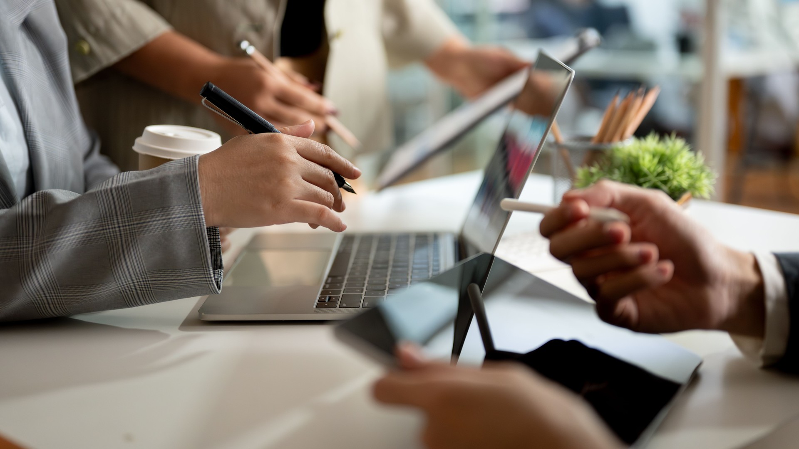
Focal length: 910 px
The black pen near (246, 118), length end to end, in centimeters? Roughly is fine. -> Approximately 13 centimeters.
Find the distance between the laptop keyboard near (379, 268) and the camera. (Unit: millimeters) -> Somewhere near 791 millimeters.
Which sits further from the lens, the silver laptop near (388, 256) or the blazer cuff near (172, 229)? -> The silver laptop is deeper.
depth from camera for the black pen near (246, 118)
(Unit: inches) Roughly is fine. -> Its depth is about 26 inches.
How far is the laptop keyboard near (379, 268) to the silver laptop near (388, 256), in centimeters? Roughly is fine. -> About 5 centimeters.
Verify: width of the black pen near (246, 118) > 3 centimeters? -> Nope
